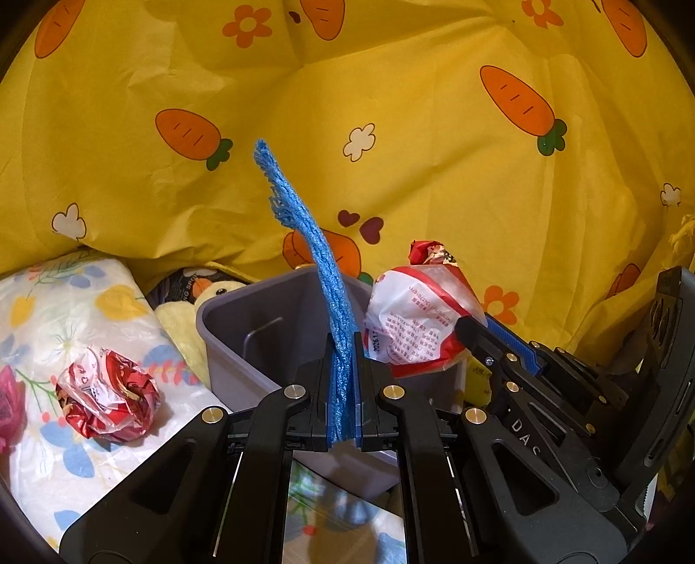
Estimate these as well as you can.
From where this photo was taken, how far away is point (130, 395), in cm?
13.0 cm

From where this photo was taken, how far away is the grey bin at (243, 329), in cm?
27.5 cm

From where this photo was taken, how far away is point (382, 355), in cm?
15.8 cm

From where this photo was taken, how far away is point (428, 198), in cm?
39.2 cm

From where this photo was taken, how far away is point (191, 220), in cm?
44.5 cm

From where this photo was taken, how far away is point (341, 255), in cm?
50.0 cm

